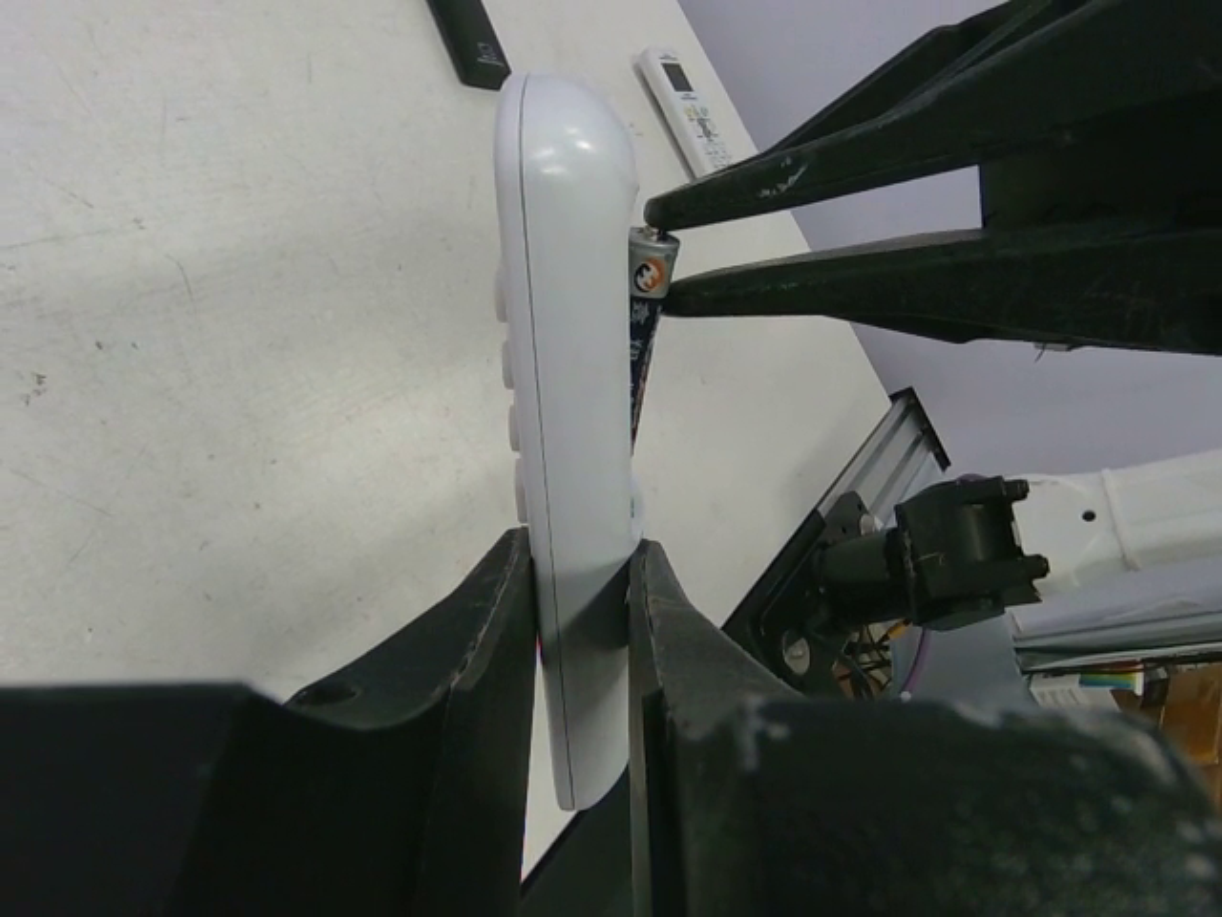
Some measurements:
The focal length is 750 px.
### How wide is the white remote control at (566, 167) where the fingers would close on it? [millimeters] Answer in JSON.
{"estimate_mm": 17}

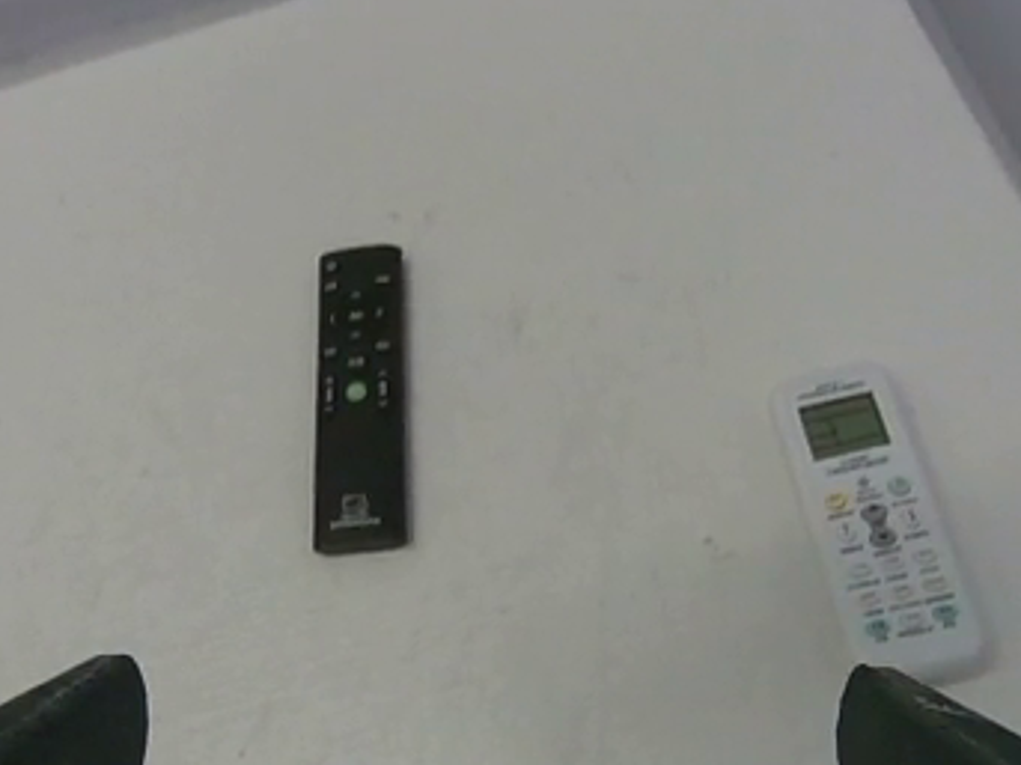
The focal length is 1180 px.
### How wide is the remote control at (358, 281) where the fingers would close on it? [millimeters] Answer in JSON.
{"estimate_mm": 39}

